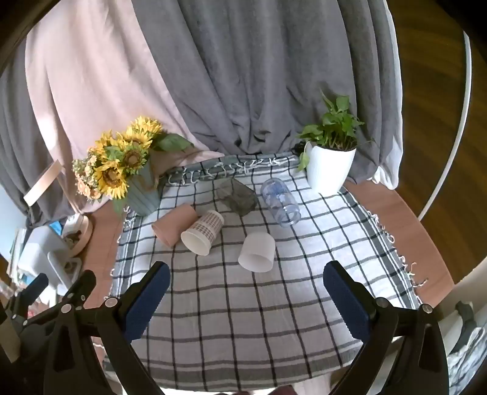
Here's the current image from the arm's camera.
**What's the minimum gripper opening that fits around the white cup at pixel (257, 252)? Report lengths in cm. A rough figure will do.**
7

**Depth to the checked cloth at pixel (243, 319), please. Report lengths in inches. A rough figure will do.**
12

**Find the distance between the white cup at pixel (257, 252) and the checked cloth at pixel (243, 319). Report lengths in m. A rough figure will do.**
0.13

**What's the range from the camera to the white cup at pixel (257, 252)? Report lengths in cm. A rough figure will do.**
34

